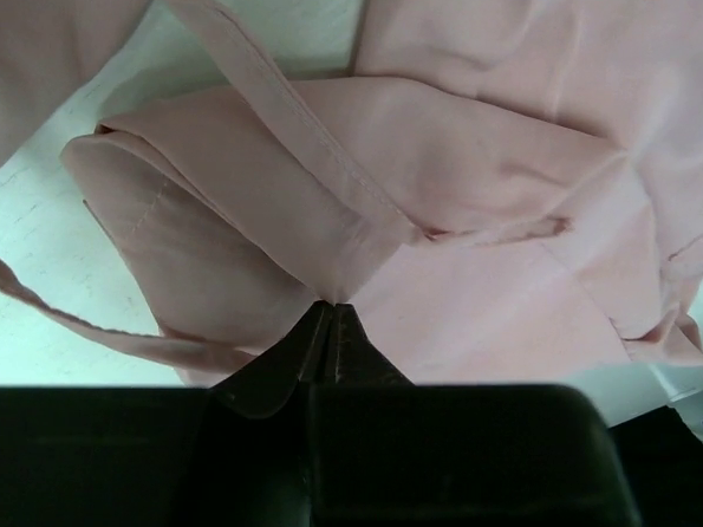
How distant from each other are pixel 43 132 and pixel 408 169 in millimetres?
99

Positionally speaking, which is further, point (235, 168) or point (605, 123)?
point (605, 123)

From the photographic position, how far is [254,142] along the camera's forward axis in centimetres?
12.4

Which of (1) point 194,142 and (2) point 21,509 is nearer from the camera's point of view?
(2) point 21,509

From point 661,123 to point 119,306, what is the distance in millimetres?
212

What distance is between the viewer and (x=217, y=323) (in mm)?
153

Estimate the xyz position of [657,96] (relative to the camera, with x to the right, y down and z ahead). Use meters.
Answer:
(0.106, -0.058, 0.159)

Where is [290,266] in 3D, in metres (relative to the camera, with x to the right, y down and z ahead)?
(-0.018, 0.001, 0.140)

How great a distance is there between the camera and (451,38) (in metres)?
0.121

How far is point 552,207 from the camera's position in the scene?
0.526 feet

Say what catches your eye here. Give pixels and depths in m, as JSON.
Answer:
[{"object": "trousers", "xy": [334, 291], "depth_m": 0.148}]

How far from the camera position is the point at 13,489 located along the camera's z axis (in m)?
0.030

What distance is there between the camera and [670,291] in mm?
259

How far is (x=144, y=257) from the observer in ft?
0.459

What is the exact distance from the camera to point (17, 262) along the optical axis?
0.141 m

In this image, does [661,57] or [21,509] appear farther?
[661,57]

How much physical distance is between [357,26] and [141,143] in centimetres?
6.1

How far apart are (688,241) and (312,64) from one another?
233 millimetres
